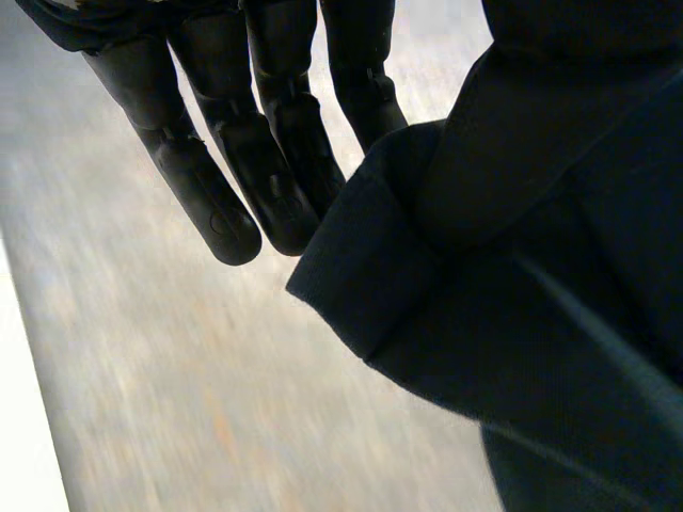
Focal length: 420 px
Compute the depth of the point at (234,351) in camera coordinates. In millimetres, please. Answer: 671 millimetres
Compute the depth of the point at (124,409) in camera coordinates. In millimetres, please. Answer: 638 millimetres
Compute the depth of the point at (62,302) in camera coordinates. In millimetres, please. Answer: 704 millimetres
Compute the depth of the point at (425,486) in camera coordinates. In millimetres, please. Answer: 594 millimetres
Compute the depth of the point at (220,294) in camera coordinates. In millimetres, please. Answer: 703 millimetres
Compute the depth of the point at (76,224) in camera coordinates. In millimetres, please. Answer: 749 millimetres
